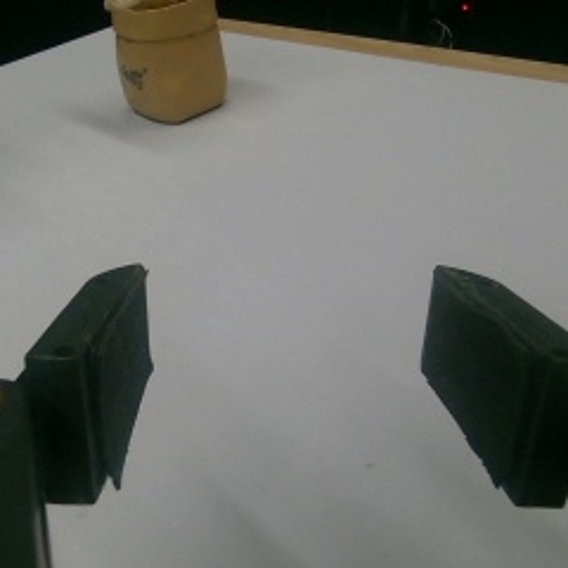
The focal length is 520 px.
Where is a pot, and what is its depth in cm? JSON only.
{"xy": [171, 57], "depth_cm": 34.4}
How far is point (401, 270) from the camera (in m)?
0.226
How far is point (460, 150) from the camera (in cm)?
30.0
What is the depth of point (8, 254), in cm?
27.0
